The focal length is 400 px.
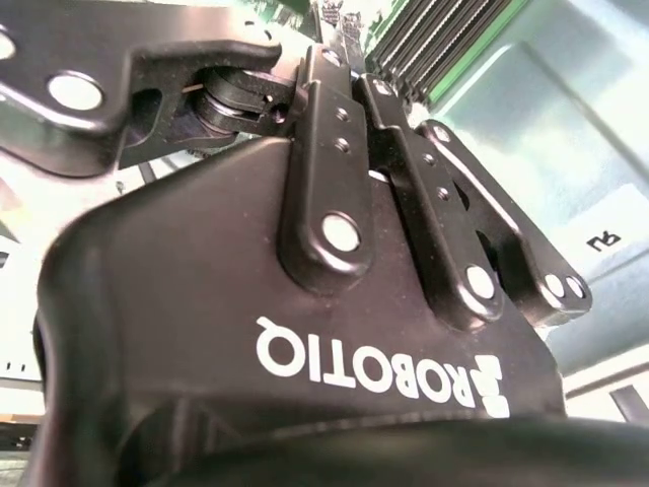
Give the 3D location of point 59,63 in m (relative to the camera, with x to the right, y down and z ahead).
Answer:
(-0.046, -0.031, 0.070)

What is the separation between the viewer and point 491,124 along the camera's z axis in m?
0.179

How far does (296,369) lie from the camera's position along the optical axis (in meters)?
0.061

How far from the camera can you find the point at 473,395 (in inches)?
2.93

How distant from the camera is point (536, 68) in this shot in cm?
16.5

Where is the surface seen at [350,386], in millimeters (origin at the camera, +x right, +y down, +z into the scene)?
(5, 23, 64)

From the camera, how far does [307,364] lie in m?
0.062

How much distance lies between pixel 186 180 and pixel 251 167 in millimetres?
15

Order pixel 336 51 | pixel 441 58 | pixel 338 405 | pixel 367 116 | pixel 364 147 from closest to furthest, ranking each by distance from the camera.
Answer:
1. pixel 338 405
2. pixel 364 147
3. pixel 367 116
4. pixel 336 51
5. pixel 441 58

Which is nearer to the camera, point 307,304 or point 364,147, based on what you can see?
point 307,304

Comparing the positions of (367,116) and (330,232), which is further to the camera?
(367,116)

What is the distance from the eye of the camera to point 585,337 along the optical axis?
11.9 centimetres

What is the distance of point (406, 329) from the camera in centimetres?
7.6

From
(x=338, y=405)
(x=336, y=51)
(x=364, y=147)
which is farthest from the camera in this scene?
(x=336, y=51)

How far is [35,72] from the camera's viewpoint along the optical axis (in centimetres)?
6.6

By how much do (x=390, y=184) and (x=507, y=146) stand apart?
0.089m

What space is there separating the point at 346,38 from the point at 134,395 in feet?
0.484

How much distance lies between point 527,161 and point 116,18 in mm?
145

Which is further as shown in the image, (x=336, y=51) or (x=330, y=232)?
(x=336, y=51)

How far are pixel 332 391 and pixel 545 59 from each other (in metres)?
0.167

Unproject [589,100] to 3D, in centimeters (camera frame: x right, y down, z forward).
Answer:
(9.5, -5.0, 14.1)

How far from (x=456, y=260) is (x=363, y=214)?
21mm

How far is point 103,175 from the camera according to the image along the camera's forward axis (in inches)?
3.05
